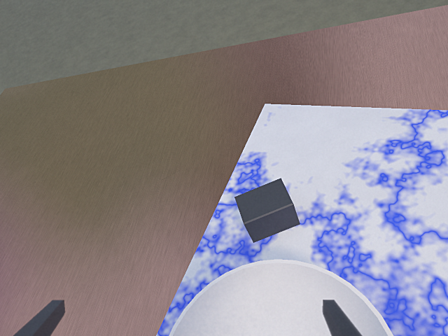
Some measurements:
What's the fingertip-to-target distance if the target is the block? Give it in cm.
about 24.1 cm

